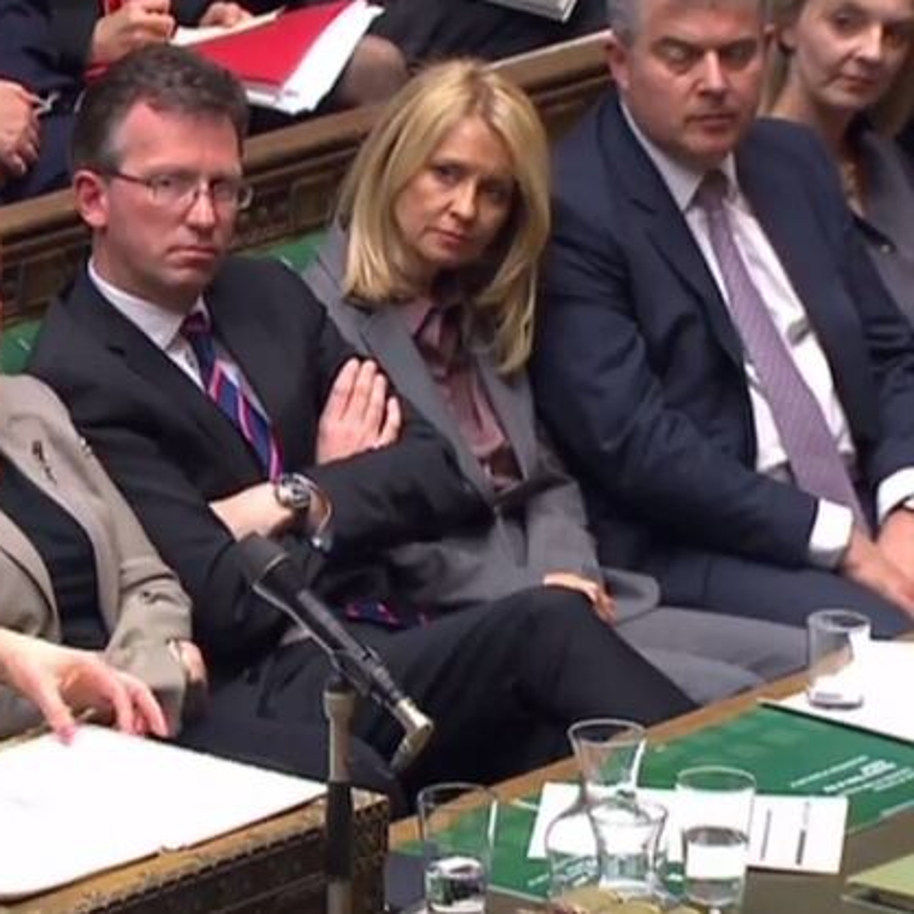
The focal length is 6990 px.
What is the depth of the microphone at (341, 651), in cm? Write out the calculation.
Edge pixels: (247, 534), (419, 757)
Physical span parallel to the image plane ≈ 20.8 cm
Span in the image = √((419 - 247)² + (757 - 534)²) = 282 px
Depth = focal length · physical span / span in the image = 6990 · 20.8 / 282 = 515.6 cm
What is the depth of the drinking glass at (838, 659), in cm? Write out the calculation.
Edge pixels: (840, 609), (838, 710)
Physical span parallel to the image plane ≈ 10.6 cm
Span in the image = √((840 - 838)² + (710 - 609)²) = 101 px
Depth = focal length · physical span / span in the image = 6990 · 10.6 / 101 = 733.6 cm
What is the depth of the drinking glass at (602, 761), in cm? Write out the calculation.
Edge pixels: (596, 719), (596, 804)
Physical span parallel to the image plane ≈ 7.3 cm
Span in the image = 804 - 719 = 85 px
Depth = focal length · physical span / span in the image = 6990 · 7.3 / 85 = 600.3 cm
